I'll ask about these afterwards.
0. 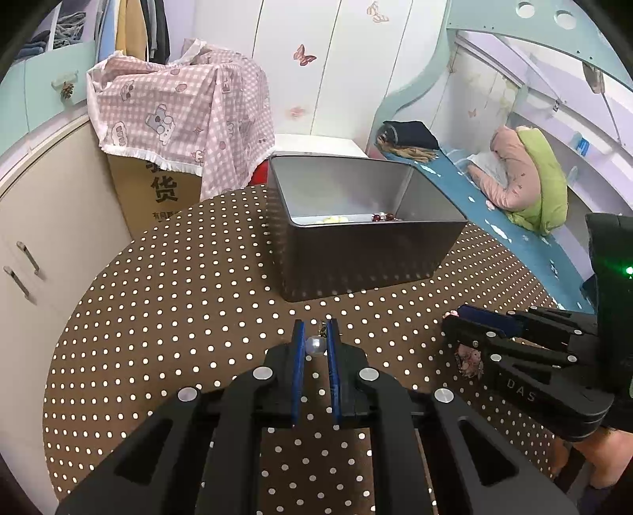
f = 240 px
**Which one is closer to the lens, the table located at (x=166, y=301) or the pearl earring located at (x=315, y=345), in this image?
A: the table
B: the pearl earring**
B

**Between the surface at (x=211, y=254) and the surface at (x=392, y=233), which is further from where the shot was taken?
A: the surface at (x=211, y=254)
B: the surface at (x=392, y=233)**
A

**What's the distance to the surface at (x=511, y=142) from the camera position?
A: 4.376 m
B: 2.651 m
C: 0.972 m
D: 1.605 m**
C

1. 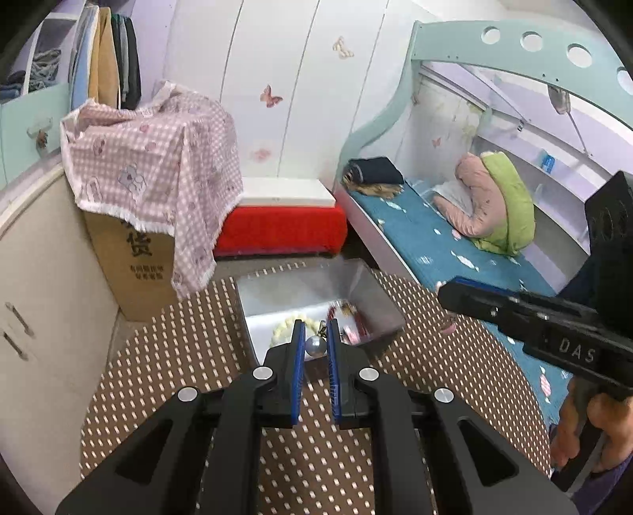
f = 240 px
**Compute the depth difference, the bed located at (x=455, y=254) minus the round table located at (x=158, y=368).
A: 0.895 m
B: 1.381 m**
A

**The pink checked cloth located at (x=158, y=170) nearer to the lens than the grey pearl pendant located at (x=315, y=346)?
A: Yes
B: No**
B

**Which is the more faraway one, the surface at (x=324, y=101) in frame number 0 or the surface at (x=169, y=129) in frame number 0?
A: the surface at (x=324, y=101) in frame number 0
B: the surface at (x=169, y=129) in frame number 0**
A

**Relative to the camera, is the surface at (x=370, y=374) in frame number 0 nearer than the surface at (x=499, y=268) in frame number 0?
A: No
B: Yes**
B

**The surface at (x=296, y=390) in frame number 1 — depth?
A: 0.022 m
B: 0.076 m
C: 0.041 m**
B

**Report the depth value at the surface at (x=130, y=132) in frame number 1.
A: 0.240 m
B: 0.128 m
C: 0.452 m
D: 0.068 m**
C

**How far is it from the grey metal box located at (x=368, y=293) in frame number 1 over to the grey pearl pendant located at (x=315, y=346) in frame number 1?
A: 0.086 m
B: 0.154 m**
B

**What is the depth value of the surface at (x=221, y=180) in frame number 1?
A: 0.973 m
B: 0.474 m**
A

